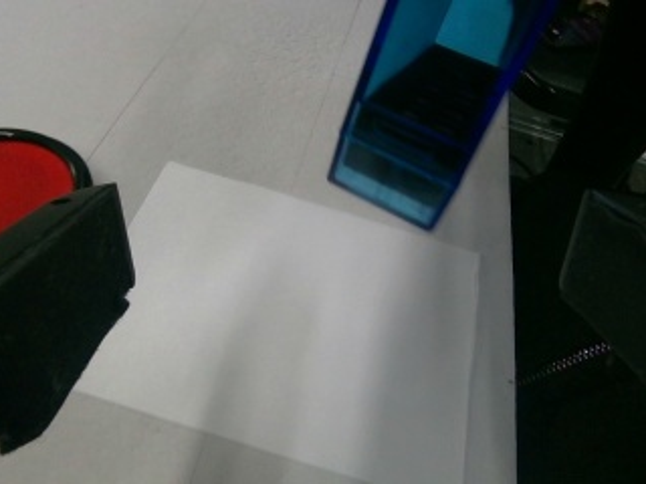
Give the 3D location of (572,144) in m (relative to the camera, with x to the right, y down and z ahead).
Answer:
(0.225, -0.088, 0.396)

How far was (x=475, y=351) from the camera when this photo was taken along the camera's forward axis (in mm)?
177

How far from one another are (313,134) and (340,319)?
0.101 metres

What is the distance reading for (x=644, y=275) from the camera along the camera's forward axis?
68 millimetres

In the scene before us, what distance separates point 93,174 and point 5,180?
0.108 ft

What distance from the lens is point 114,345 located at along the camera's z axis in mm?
152

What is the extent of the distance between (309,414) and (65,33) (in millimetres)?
235

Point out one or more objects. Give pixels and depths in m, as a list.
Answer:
- white paper sheet [293,323]: 0.169 m

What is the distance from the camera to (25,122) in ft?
0.646

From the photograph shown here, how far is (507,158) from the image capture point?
0.242 m

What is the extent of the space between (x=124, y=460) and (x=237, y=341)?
51mm

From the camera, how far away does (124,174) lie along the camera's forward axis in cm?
19.1

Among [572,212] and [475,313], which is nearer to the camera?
[475,313]

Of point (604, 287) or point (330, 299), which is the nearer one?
point (604, 287)

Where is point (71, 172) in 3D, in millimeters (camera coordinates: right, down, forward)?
(-101, -28, 172)

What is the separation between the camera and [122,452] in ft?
0.447

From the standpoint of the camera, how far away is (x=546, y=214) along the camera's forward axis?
0.246 meters

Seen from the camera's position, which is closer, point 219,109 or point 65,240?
point 65,240
